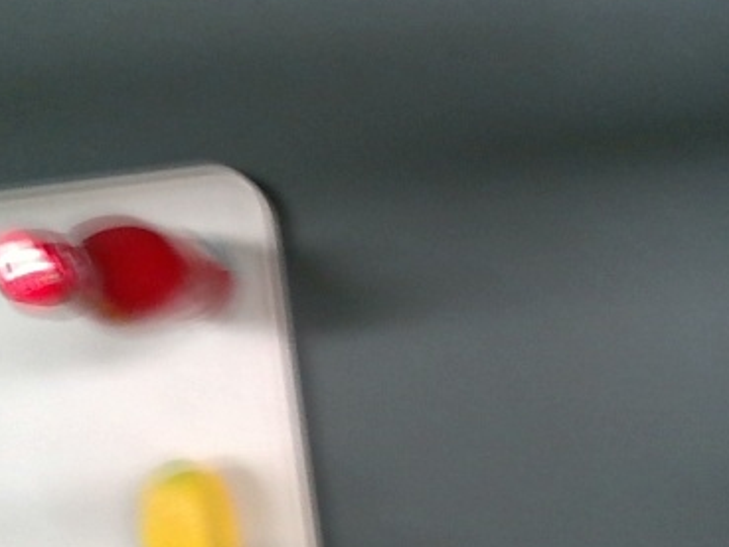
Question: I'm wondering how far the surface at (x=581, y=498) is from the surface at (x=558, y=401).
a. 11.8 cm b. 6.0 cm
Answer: b

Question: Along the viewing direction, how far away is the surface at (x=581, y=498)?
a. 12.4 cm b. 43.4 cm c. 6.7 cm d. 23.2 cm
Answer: b

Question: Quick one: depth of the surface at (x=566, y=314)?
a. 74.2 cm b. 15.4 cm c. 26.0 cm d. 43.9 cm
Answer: d

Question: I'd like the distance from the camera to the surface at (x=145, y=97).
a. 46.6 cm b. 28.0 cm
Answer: a

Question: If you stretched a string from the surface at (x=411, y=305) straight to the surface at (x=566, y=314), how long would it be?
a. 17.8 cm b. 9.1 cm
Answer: b

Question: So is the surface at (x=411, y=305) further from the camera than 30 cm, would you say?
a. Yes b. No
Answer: a

